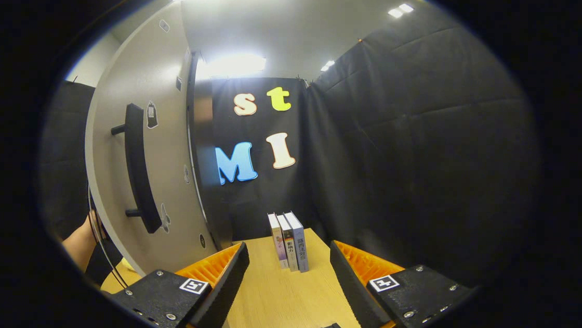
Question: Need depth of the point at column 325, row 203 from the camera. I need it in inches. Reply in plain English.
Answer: From the viewpoint of this photo, the point at column 325, row 203 is 42.1 inches away.

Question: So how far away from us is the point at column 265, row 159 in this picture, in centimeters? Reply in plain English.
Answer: The point at column 265, row 159 sits 116.9 centimeters from the camera.

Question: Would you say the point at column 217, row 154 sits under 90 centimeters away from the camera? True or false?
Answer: False

